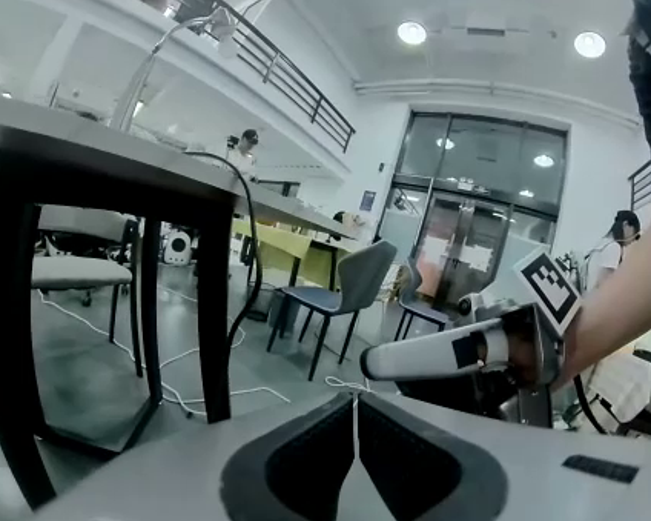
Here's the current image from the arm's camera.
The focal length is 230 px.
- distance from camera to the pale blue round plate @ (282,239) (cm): not in this picture
- the grey chair @ (346,288) depth value (cm): 104
